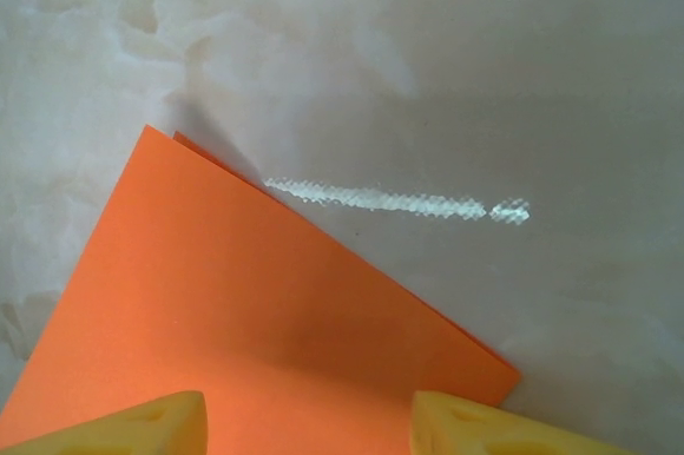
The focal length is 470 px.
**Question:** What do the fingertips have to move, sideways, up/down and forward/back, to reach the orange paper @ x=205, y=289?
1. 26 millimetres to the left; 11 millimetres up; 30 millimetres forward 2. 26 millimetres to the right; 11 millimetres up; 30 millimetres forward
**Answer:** 1

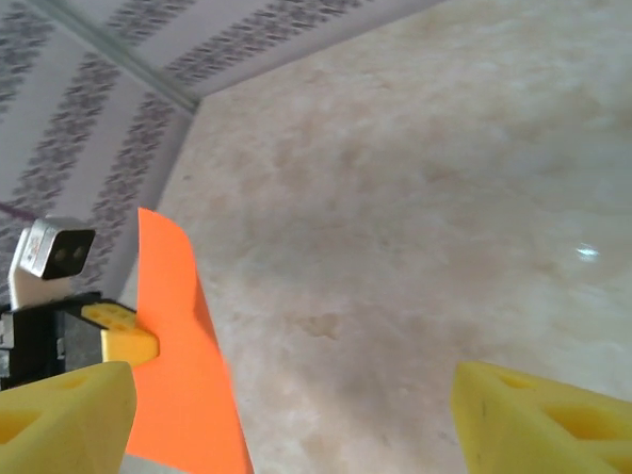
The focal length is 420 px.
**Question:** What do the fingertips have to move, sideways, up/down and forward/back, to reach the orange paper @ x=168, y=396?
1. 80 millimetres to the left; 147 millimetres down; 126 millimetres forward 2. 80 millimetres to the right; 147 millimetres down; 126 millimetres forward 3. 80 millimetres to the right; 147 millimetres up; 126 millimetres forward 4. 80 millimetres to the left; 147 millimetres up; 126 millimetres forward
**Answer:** 1

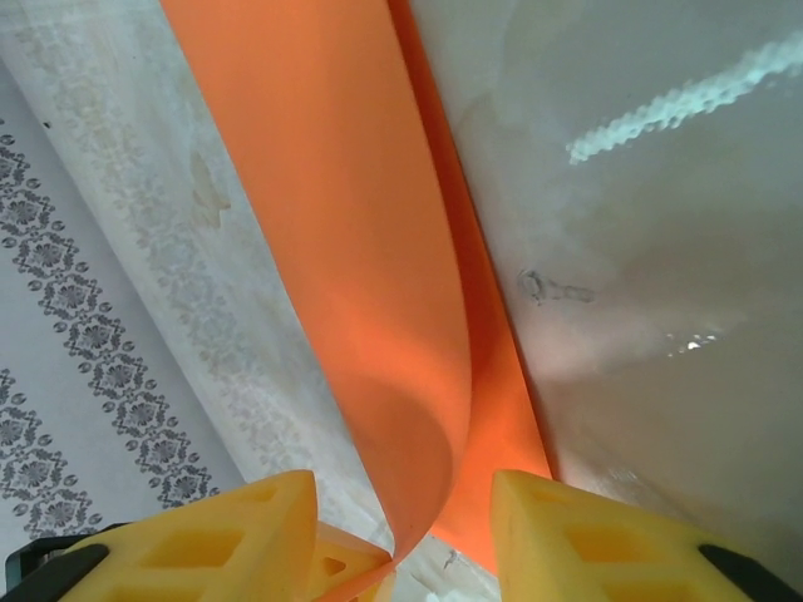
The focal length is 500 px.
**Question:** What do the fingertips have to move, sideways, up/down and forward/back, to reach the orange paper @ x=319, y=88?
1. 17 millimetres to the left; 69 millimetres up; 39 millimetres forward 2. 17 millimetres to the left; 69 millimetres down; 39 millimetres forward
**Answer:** 1

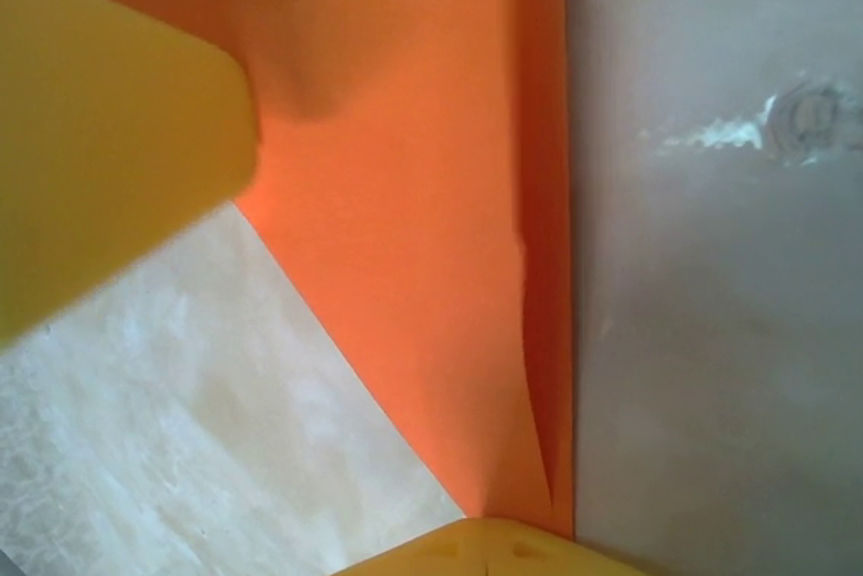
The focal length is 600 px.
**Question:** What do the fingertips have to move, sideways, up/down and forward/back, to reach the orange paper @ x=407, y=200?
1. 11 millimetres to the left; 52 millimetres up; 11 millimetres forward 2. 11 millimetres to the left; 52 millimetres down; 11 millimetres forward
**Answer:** 1

